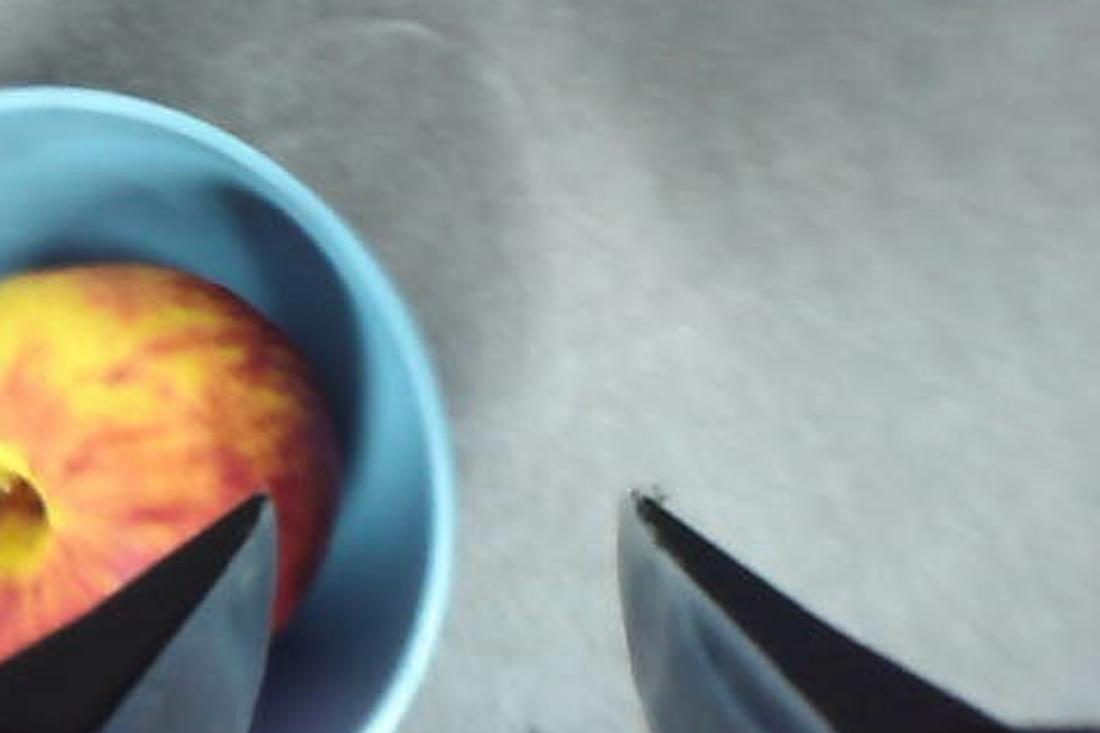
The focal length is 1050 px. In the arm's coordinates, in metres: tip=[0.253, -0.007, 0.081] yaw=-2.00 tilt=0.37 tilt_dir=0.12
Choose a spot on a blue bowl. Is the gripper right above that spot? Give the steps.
Blue bowl: at (394, 464)
Spot straight below the gripper: (529, 428)
Error right in the image ≈ -0.018 m
Error up in the image ≈ -0.002 m
Image right, in the arm's axes = (cos(yaw), sin(yaw)) = (cos(-2.00), sin(-2.00)) = (-0.416, -0.909)
Image up, in the arm's axes = (-sin(yaw), cos(yaw)) = (0.909, -0.416)
Move = error right * image right + error up * image up = -0.018 * (-0.416, -0.909) + (-0.002) * (0.909, -0.416) = (0.006, 0.017) m
New position = tip + move = (0.253, -0.007) + (0.006, 0.017) = (0.259, 0.010) m
Distance to move = sqrt(0.006^2 + 0.017^2) = 0.018 m
Lined up (within 0.02 m)? 0.018 < 0.02, so yes
